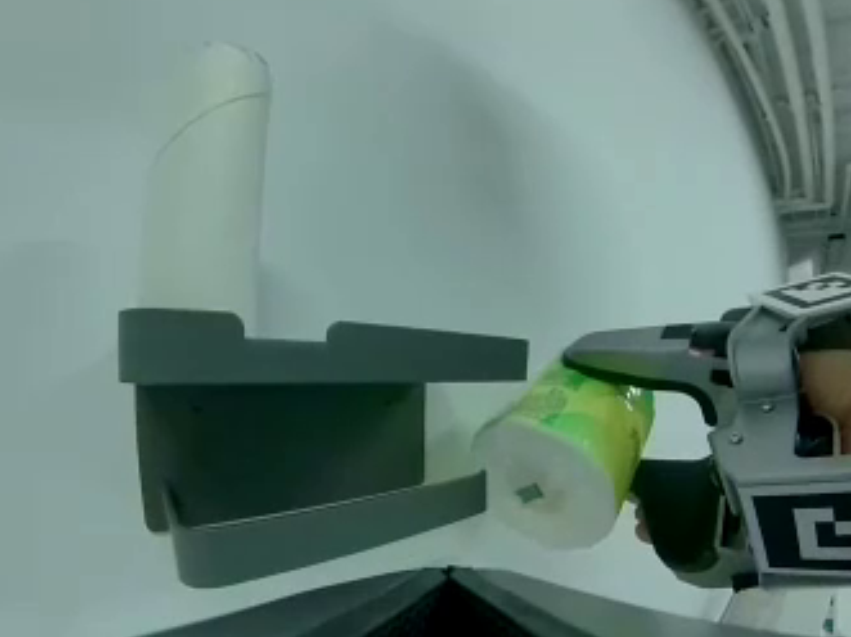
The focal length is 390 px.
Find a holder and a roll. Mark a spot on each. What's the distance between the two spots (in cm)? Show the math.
Holder: at (304, 437), depth ≈ 20.3 cm
Roll: at (556, 455), depth ≈ 19.8 cm
Gap across the image ≈ 13.6 cm
Depth gap = 20.3 - 19.8 = 0.5 cm
Distance = sqrt(gap across the image^2 + depth gap^2) = sqrt(13.6^2 + 0.5^2) = 13.6 cm
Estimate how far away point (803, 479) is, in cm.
11.7
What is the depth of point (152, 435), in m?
0.154
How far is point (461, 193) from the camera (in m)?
0.267
